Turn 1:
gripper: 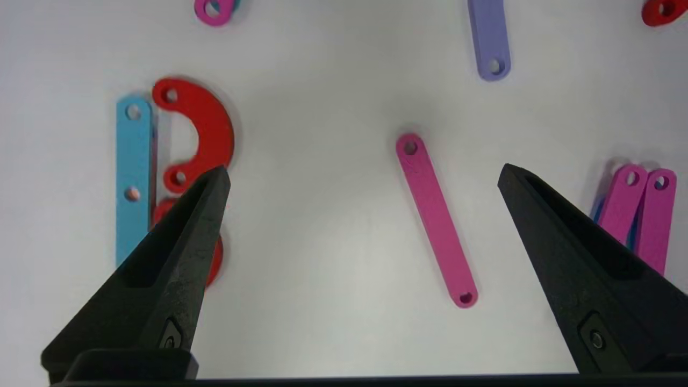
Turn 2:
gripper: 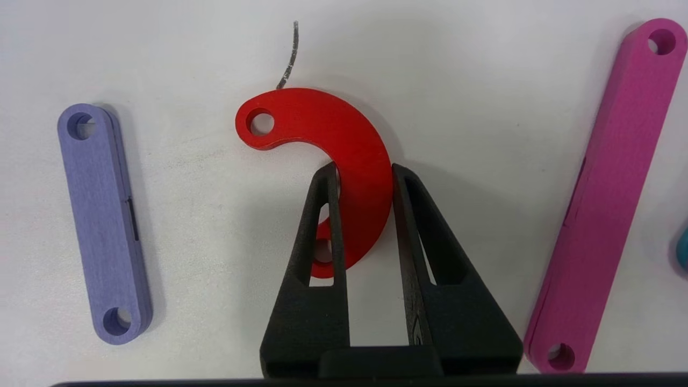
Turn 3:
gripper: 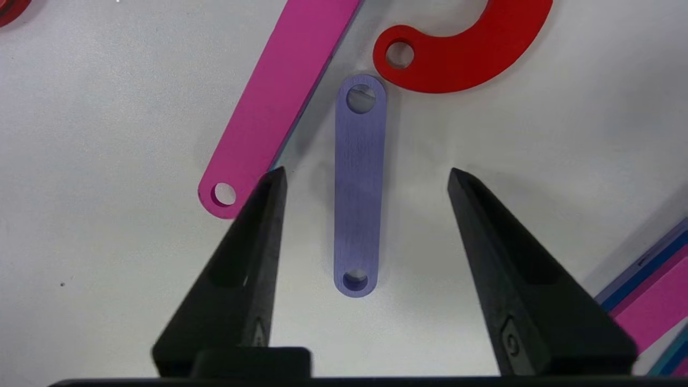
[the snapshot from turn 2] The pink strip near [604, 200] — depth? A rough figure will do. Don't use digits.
Five inches.
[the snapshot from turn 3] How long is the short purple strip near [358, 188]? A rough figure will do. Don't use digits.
Three inches.
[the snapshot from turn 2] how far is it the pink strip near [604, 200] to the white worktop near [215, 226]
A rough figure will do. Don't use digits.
Five inches.
